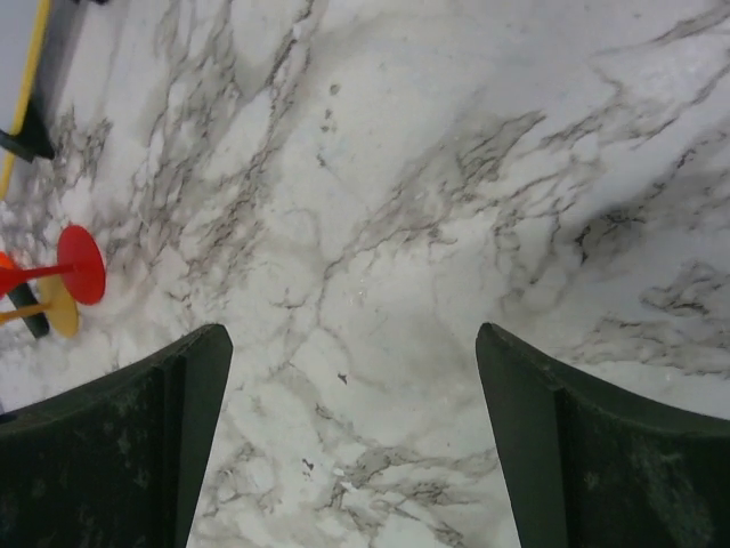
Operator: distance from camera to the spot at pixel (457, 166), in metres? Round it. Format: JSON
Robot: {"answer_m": 0.19}
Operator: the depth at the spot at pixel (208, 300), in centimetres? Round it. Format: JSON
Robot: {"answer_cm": 32}
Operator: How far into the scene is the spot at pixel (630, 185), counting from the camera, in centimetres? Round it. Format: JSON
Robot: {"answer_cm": 16}
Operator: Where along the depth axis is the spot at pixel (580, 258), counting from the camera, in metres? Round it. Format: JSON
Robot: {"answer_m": 0.18}
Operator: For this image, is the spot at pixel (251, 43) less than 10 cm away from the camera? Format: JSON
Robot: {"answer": false}
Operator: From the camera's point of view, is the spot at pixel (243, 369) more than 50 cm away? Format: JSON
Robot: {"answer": false}
